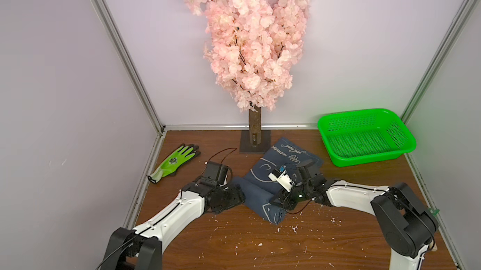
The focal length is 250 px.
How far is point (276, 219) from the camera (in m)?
0.883
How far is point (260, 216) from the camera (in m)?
0.913
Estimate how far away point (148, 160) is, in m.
1.177
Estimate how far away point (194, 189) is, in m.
0.638
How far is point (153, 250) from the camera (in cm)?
43.1
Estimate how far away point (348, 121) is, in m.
1.172
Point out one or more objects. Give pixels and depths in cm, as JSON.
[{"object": "green plastic basket", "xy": [367, 136], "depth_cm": 118.9}, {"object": "green black work glove", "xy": [186, 152], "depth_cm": 111.5}]
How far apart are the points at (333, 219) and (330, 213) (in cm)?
2.5
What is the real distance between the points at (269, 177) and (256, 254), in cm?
26.7
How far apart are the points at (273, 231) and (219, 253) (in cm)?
20.1
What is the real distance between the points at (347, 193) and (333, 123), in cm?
58.3
